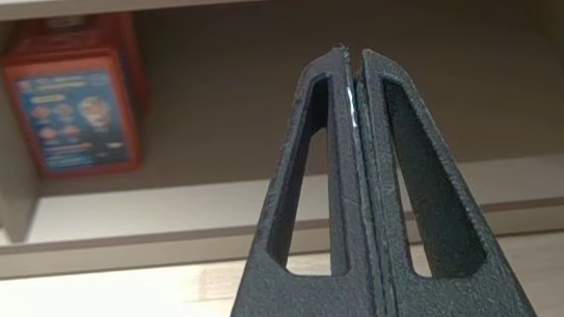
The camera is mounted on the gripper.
How far is the spot at (333, 3) from where the picture was taken?
[A] 115 centimeters [B] 208 centimeters
[A] 115 centimeters
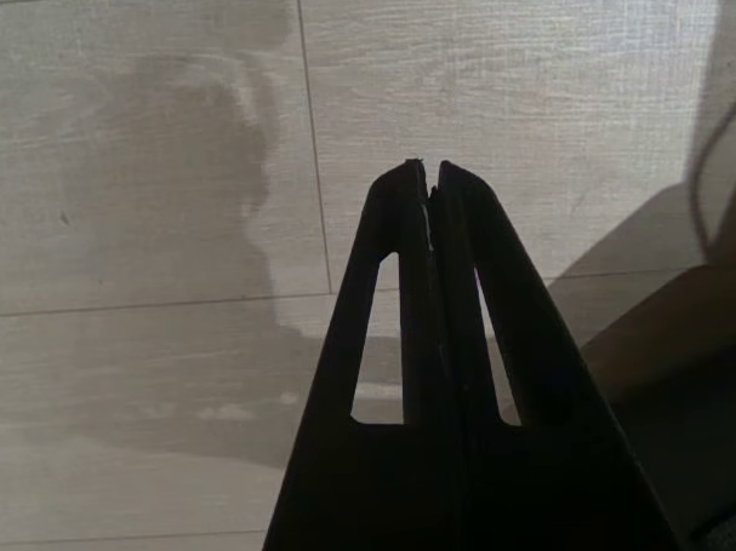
How far is the spot at (699, 39) from where the picture was taken?
[A] 185 centimeters [B] 89 centimeters [C] 383 centimeters [D] 43 centimeters
[D] 43 centimeters
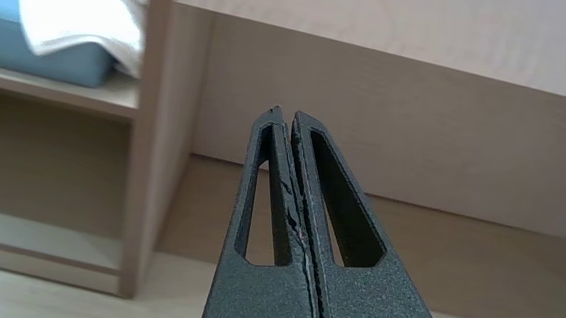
How far is the spot at (54, 275) from where the picture was taken?
[A] 175 centimeters [B] 87 centimeters [C] 123 centimeters
[B] 87 centimeters
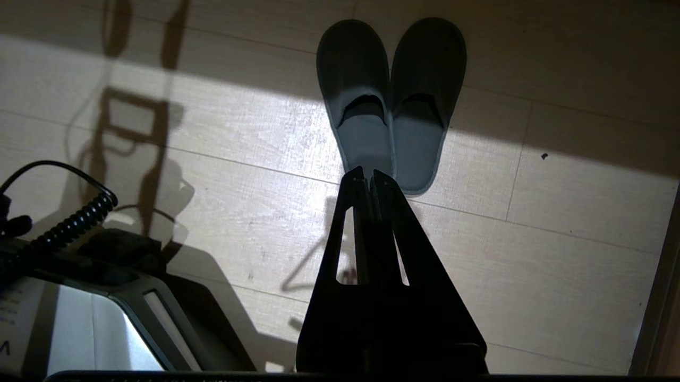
How far is the spot at (520, 167) from where the picture was taken?
[A] 112 centimeters [B] 54 centimeters
[B] 54 centimeters
